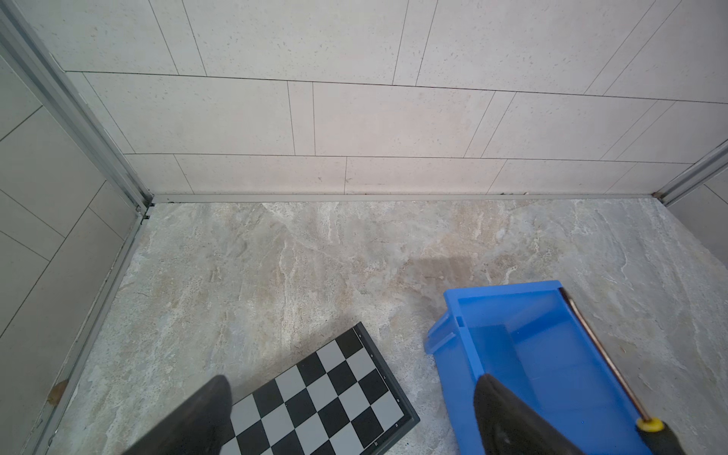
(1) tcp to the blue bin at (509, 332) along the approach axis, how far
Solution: 21.4cm
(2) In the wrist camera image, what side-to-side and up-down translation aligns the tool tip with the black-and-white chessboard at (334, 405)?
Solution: left 2.4cm / down 19.6cm
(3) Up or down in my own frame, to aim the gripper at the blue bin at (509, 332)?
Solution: down
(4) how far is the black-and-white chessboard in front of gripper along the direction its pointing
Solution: 10.7cm
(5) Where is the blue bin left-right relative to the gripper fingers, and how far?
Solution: right 22.8cm
